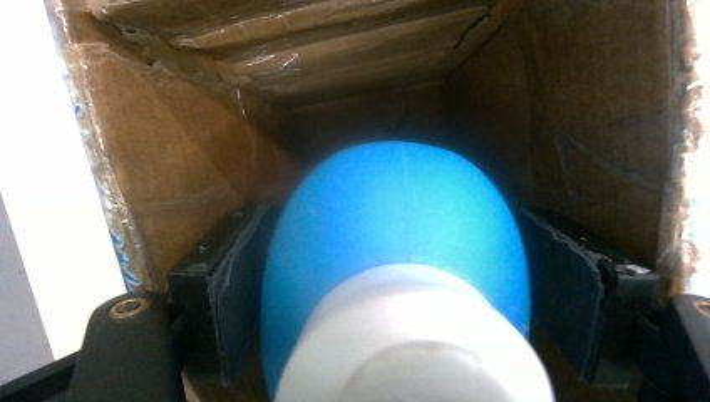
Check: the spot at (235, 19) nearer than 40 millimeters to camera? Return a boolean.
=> false
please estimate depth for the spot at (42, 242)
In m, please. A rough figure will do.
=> ~0.26 meters
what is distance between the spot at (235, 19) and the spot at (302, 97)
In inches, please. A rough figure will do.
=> ~4 inches
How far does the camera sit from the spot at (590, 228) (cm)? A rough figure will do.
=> ~8 centimeters
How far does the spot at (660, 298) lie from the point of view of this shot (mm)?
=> ~61 millimeters
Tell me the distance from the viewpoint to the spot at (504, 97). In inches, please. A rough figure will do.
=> ~5 inches
